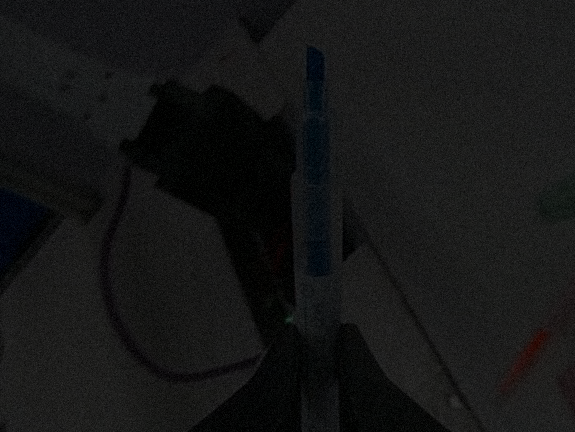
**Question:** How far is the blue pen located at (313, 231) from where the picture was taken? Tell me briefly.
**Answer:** Its depth is about 0.126 metres.

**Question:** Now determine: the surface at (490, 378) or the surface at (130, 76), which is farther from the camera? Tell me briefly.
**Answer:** The surface at (130, 76) is deeper.

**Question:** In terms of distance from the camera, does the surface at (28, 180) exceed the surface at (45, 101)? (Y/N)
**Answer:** Y

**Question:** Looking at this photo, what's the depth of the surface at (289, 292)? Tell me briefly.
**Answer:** I'd estimate 0.515 metres.

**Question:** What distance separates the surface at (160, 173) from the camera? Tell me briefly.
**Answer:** Looks like 0.467 metres.

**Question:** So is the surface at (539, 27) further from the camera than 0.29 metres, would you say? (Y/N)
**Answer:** Y

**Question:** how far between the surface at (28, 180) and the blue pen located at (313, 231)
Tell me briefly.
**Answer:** Close to 0.732 metres.

